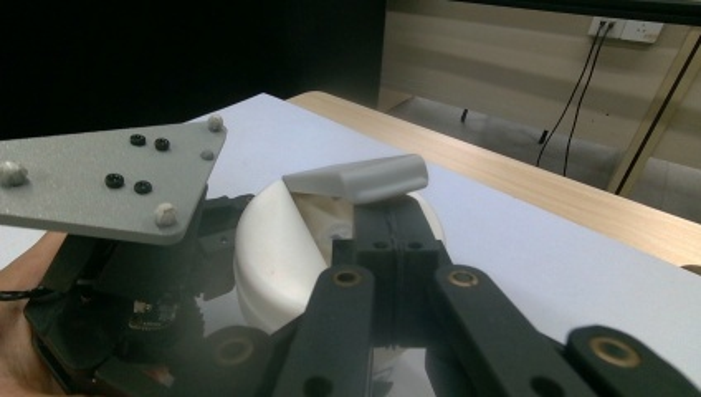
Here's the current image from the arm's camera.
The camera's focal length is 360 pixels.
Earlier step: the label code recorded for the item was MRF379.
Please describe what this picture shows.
A dark gripper is positioned at a rounded white object with a grey piece on top, resting on a white surface with a wooden edge, while a hand is partly visible at the left.
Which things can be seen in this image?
The image shows a dark gripper, a rounded white object with a grey piece, a grey plate with small knobs, part of a hand, a white surface with a wooden edge, and a wall socket with cables.
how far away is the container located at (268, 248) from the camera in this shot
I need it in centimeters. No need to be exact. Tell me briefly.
The container located at (268, 248) sits 12 cm from the camera.
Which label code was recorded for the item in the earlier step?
The recorded label code was MRF379.
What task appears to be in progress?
Handling a rounded white object with a gripper.
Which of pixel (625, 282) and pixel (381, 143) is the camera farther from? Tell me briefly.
Seen from the camera, of pixel (625, 282) and pixel (381, 143) the further one is pixel (381, 143).
